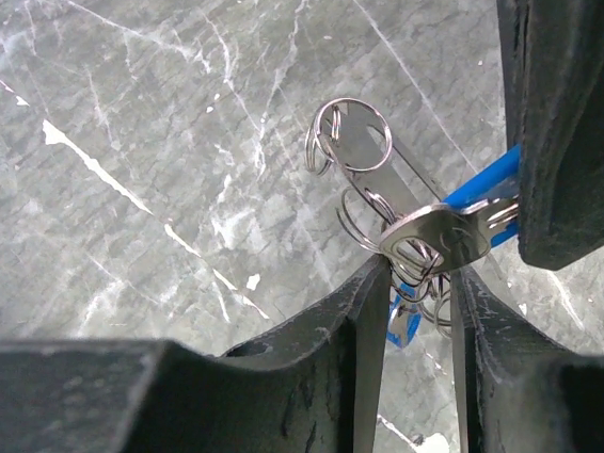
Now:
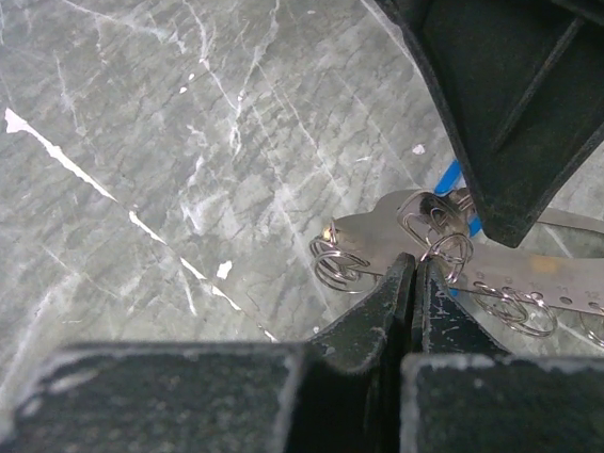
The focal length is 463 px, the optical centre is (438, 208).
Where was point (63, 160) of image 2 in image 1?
[101, 173]
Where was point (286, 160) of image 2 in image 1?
[307, 182]
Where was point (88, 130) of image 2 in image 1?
[122, 145]
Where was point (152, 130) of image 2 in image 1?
[182, 147]
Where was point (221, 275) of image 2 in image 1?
[250, 286]
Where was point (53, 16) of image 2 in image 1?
[83, 28]
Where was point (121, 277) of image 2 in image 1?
[160, 285]
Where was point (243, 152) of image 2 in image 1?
[267, 173]
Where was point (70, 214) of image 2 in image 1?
[111, 225]
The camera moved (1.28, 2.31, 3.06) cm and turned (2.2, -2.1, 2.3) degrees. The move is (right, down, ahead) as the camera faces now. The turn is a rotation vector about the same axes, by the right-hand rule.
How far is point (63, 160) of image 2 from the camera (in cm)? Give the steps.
In image 1: (101, 173)
Lens distortion: small
Corrected for the turn = (101, 173) rotated by (-2.2, 2.1, -2.3) degrees = (126, 204)
Parallax in x = 126 - 63 = 63 px
Pixels from centre = 126 - 438 = -312 px
Depth = (focal length * move right - pixels from centre * move ahead) / parallax = (463 * 1.28 - (-312) * 3.06) / 63 = (592.64 - (-954.72)) / 63 = 1547.36 / 63 = 24.6 cm
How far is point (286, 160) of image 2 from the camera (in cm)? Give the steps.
In image 1: (307, 182)
Lens distortion: small
Corrected for the turn = (307, 182) rotated by (-2.2, 2.1, -2.3) degrees = (325, 205)
Parallax in y = 205 - 160 = 45 px
Pixels from centre = 205 - 208 = -3 px
Depth = (focal length * move down - pixels from centre * move ahead) / parallax = (463 * 2.31 - (-3) * 3.06) / 45 = (1069.53 - (-9.18)) / 45 = 1078.71 / 45 = 24.0 cm
